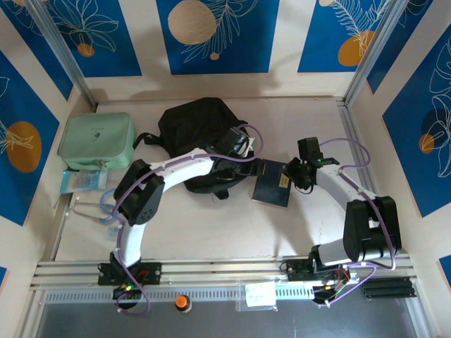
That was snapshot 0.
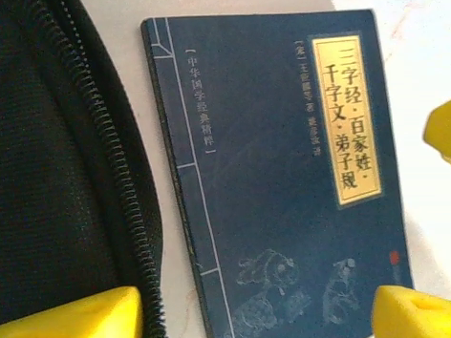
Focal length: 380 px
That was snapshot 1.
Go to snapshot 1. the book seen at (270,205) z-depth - 18.7 cm.
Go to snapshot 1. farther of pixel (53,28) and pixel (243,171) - Pixel (243,171).
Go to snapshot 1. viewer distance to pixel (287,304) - 19.0 cm.
